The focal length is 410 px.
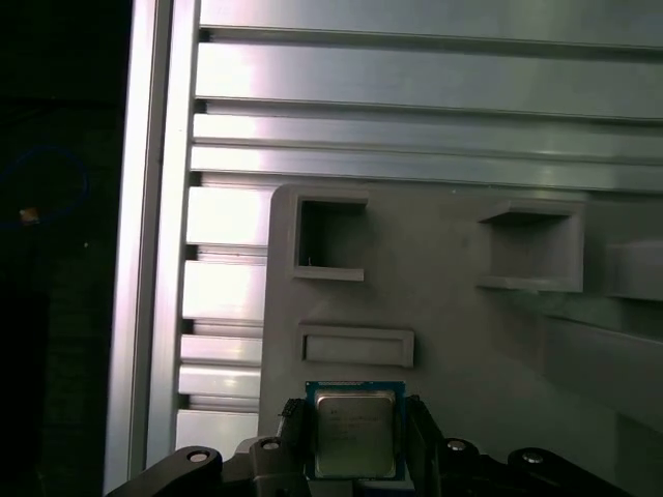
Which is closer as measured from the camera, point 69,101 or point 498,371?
point 498,371

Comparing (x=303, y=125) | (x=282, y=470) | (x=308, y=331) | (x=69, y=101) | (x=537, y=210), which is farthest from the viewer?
(x=69, y=101)

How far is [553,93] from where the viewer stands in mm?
221

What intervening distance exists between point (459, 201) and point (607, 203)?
0.260 feet

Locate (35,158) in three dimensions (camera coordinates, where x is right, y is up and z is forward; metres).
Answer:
(-0.787, 0.251, 1.075)

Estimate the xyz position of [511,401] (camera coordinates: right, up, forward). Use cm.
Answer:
(9.2, -7.6, 20.9)

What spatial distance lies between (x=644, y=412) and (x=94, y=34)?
4.454ft

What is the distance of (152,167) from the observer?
22.1 cm

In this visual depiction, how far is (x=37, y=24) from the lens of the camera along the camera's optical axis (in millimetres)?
1083

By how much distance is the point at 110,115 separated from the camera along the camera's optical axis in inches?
42.48

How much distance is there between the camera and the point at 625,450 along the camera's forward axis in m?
0.209

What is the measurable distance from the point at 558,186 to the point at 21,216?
1.272m

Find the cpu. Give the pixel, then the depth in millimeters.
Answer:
(352,436), 146 millimeters

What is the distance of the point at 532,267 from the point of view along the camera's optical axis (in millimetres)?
203

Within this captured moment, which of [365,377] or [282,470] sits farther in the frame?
[365,377]

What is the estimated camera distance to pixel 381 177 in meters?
0.220

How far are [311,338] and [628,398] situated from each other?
0.130 metres

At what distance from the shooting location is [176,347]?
0.218 metres
